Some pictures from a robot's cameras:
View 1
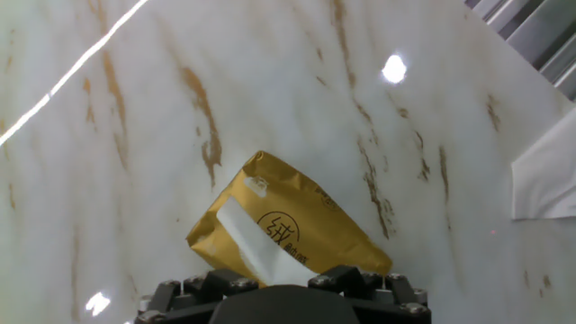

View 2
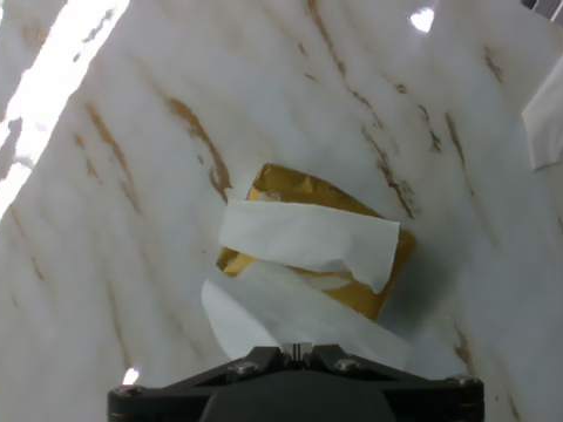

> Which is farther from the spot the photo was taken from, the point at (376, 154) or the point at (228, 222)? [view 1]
the point at (376, 154)
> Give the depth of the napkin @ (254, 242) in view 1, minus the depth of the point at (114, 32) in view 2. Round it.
-17 centimeters
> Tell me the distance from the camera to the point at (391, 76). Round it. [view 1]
about 34 centimeters
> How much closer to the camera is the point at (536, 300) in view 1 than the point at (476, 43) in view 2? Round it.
8 centimeters
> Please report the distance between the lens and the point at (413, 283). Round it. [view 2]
about 42 centimeters
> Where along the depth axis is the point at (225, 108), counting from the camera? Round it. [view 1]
about 34 centimeters
